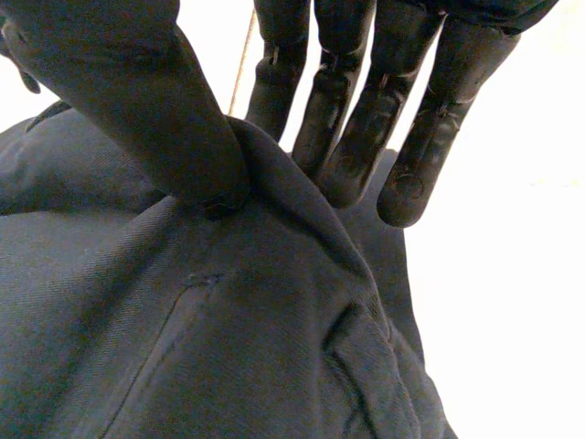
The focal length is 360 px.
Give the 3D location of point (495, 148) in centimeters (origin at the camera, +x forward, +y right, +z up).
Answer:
(53.5, 30.9, 10.2)

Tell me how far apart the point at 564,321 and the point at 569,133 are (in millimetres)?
253

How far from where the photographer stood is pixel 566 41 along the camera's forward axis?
18.39 inches

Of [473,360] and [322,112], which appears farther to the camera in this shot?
[473,360]

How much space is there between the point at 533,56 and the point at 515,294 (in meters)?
0.33

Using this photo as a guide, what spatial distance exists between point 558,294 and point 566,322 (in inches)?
1.65

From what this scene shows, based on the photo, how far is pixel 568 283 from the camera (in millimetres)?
496

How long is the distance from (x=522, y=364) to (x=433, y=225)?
28.9 cm

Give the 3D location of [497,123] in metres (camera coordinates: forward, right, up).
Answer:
(0.529, 0.309, 0.139)

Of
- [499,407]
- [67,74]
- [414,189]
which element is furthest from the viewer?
[499,407]

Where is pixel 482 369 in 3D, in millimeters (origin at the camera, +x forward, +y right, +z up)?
(327, 177, -140)

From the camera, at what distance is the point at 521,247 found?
0.53 m

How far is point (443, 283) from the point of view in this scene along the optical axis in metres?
0.46

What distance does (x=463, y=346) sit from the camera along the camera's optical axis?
35.0 centimetres

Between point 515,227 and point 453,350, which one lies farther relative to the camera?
point 515,227

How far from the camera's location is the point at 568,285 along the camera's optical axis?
496mm

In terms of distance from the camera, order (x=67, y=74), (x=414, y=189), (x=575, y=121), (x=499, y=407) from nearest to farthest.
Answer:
(x=67, y=74), (x=414, y=189), (x=499, y=407), (x=575, y=121)

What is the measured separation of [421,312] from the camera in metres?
0.38

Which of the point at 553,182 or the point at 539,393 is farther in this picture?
the point at 553,182

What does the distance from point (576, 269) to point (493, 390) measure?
0.29 metres

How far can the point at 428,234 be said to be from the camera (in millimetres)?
618

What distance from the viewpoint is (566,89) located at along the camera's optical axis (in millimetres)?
473
